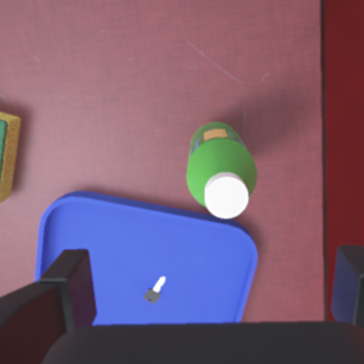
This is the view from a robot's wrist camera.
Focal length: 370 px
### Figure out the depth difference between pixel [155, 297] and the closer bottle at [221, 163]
about 19.8 cm

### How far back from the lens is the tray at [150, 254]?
about 46.3 cm

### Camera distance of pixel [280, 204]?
about 44.0 cm

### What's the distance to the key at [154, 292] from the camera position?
about 47.5 cm

